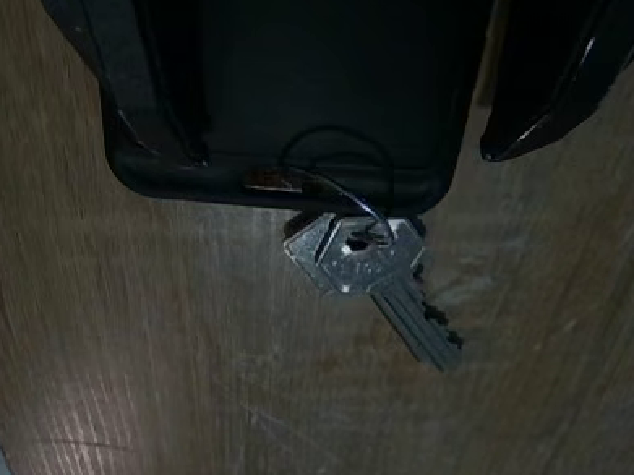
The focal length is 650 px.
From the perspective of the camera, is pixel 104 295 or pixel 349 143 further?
pixel 104 295

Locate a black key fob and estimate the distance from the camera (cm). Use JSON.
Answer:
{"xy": [273, 39], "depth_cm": 9.7}

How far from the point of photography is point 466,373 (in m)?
0.18

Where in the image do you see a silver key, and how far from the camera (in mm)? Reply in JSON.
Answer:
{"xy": [380, 274], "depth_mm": 142}

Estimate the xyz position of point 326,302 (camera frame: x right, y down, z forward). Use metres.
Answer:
(0.002, 0.016, 0.156)

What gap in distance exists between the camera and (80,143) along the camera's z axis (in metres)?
0.12

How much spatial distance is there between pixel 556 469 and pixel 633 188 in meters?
0.12

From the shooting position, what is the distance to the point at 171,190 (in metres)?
0.12

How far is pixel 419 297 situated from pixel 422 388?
4.2cm

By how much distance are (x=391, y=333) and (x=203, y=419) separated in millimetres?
68

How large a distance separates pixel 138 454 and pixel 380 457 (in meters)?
0.08

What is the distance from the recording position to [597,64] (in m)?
0.08

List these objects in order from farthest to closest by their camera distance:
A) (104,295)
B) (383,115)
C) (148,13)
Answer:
1. (104,295)
2. (383,115)
3. (148,13)

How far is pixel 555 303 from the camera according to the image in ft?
0.52

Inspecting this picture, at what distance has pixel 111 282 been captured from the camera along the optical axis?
0.15m

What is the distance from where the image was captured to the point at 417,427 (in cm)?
19.4

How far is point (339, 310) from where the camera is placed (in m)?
0.16

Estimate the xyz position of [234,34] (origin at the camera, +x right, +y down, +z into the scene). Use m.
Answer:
(-0.013, -0.031, 0.097)
